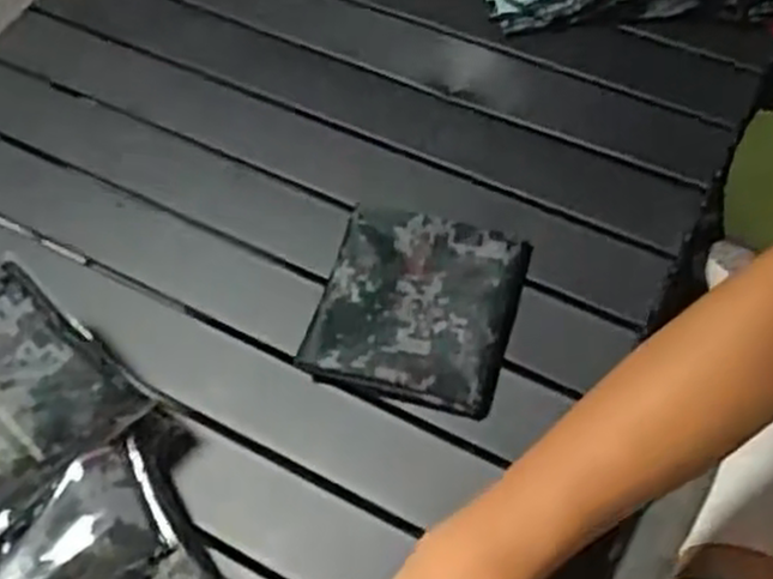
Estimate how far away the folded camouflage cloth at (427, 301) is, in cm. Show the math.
Opposite edges: (325, 284), (510, 335)
Physical size ≈ 12.5 cm
Size in pixels = sqrt((510 - 325)^2 + (335 - 284)^2) = 192 px
Focal length ≈ 930 px
Depth = focal length * physical size / size in pixels = 930 * 12.5 / 192 = 60.5 cm
